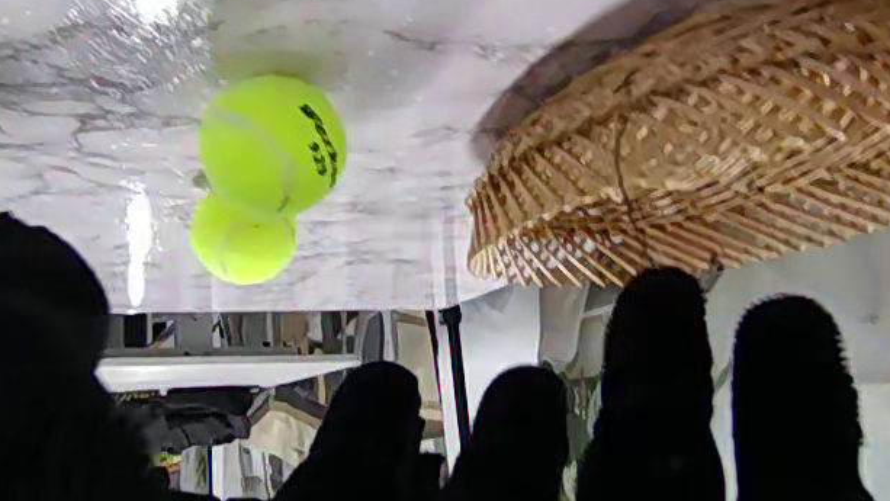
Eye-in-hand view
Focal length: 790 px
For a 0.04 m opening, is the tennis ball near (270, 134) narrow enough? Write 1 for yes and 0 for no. 0
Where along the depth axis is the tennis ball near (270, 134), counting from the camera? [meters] 0.333 m
